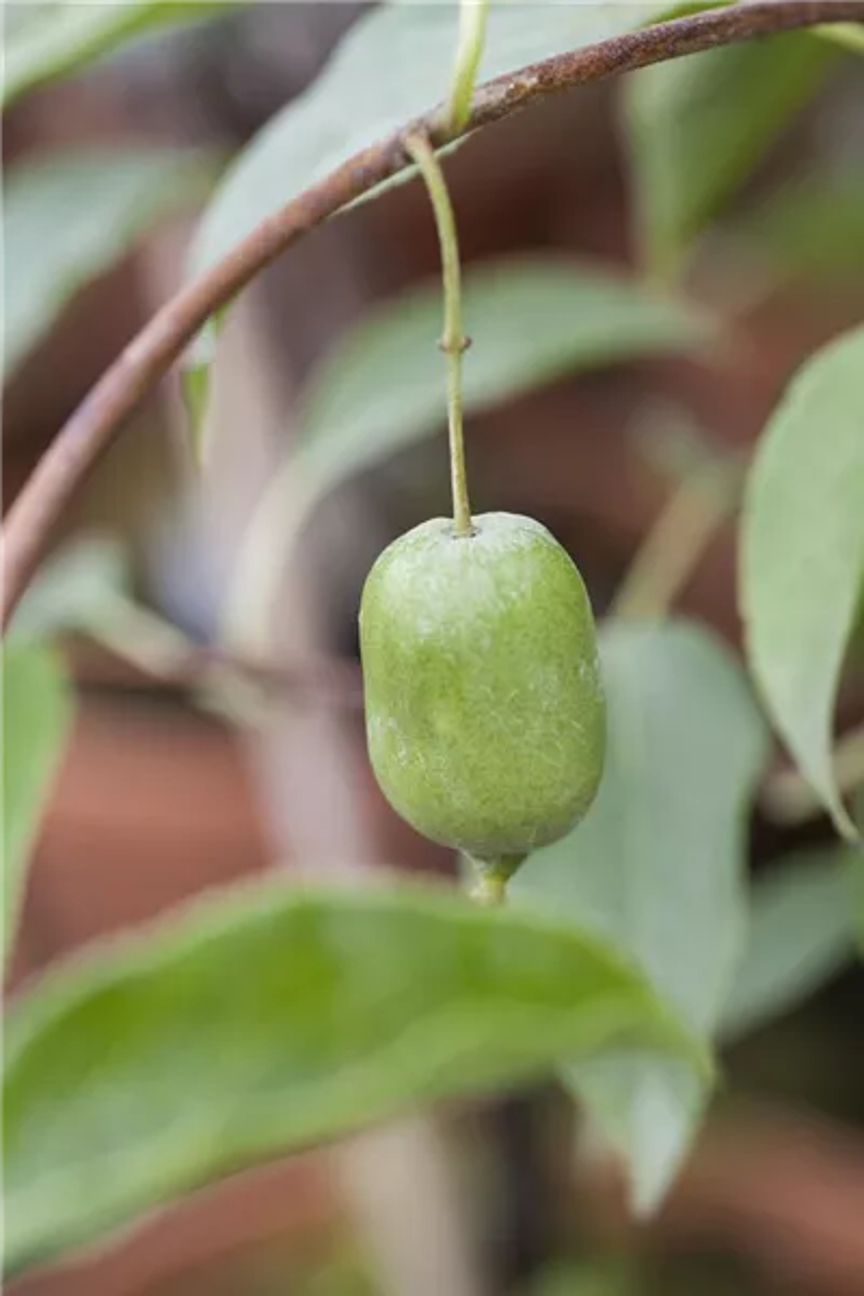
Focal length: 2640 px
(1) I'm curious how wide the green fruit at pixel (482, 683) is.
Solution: About 1.7 cm.
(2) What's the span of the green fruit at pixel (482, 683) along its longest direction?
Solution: About 2.4 cm.
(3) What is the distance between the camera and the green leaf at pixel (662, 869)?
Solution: About 28.1 cm.
